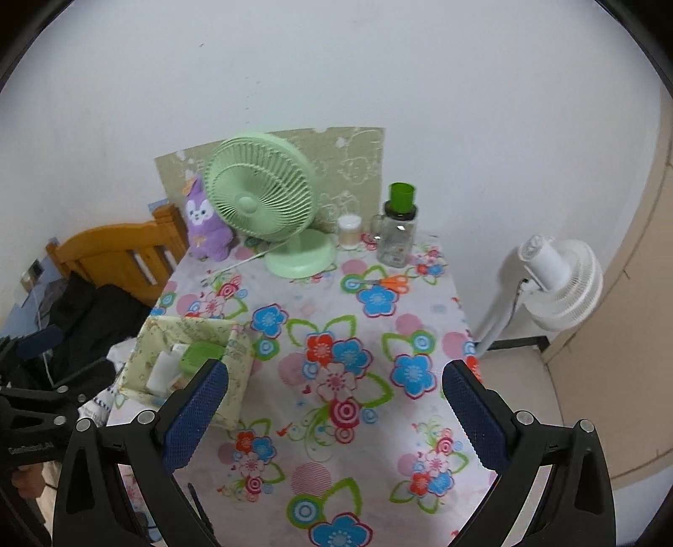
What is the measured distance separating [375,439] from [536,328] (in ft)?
4.068

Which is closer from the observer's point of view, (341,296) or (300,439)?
(300,439)

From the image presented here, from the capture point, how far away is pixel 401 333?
18.09 inches

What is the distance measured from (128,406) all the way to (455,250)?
0.919 metres

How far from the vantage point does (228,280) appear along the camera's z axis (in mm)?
577

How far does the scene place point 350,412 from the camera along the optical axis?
1.199 ft

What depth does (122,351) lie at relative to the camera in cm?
59.9

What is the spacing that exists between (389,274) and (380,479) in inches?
16.21

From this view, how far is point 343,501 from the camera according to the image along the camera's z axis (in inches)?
10.56

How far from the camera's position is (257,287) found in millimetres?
558

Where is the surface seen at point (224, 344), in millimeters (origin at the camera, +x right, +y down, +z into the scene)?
(-188, 97, 411)

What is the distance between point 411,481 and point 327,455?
129 millimetres

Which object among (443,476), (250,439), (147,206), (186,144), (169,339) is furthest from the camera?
(147,206)

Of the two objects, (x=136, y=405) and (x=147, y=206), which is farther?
(x=147, y=206)

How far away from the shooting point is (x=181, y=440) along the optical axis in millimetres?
63

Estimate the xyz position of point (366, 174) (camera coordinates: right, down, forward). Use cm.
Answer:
(7.5, -26.7, 56.7)

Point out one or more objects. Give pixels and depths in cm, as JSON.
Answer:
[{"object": "bench", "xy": [379, 442], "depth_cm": 32.9}]

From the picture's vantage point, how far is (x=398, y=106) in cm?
43.9
